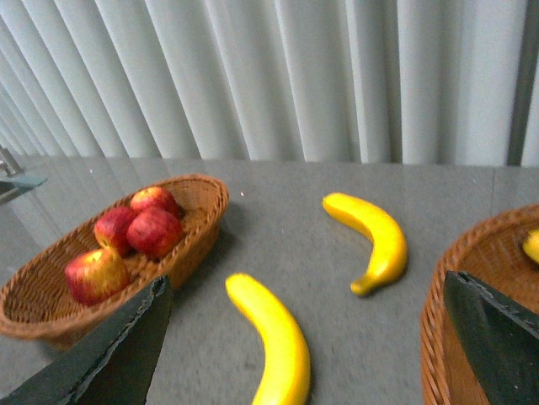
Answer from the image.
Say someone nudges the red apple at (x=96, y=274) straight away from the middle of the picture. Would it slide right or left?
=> Left
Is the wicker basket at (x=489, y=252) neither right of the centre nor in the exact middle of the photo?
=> No
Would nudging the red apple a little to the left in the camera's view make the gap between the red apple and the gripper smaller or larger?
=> Larger
